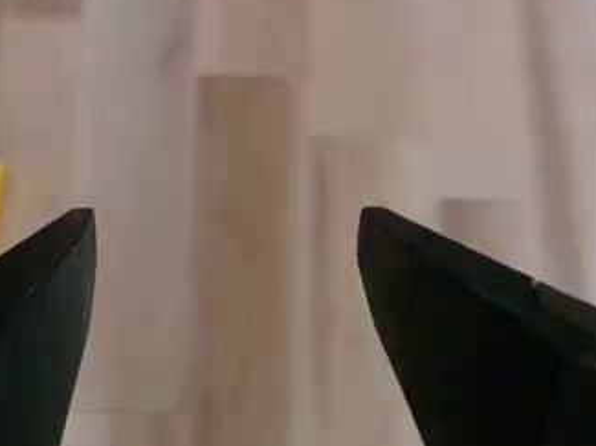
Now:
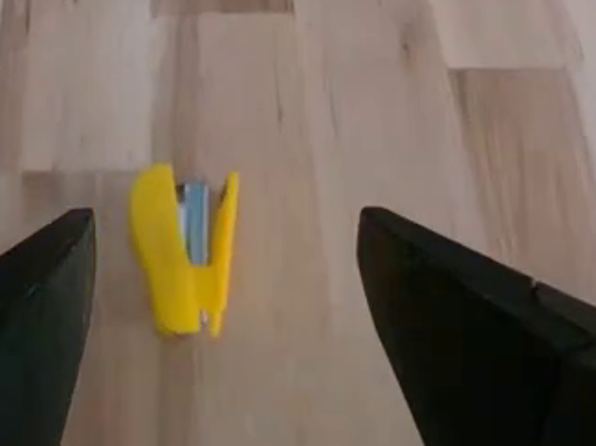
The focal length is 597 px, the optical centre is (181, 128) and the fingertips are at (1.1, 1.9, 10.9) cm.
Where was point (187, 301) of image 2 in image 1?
out of view
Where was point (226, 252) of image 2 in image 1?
out of view
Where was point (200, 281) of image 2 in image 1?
out of view
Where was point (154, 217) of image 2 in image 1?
out of view
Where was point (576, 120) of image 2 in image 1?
[289, 123]
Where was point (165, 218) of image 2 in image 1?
out of view
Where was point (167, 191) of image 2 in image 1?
out of view
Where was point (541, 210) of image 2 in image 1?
[248, 196]
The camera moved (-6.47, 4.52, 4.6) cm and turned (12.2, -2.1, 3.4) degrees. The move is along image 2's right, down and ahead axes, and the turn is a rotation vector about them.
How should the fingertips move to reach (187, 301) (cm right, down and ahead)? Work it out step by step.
In image 1: out of view, so can't triangulate
Estimated depth ≈ 13.2 cm
Right of the camera = (x − centre x) × depth ÷ focal length = (187 − 181) × 13.2 ÷ 597 = 0.1 cm
Down from the camera = (y − centre y) × depth ÷ focal length = (301 − 128) × 13.2 ÷ 597 = 3.8 cm
Offset = (right, down, depth) − fingertips = (0.1, 3.8, 13.2) − (1.1, 1.9, 10.9) = (-1.0, 1.9, 2.3) cm
Between the fingers? no
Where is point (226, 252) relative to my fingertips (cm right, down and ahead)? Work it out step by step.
In image 1: out of view, so can't triangulate
Estimated depth ≈ 14.1 cm
Right of the camera = (x − centre x) × depth ÷ focal length = (226 − 181) × 14.1 ÷ 597 = 1.1 cm
Down from the camera = (y − centre y) × depth ÷ focal length = (252 − 128) × 14.1 ÷ 597 = 2.9 cm
Offset = (right, down, depth) − fingertips = (1.1, 2.9, 14.1) − (1.1, 1.9, 10.9) = (0.0, 1.0, 3.2) cm
Between the fingers? no
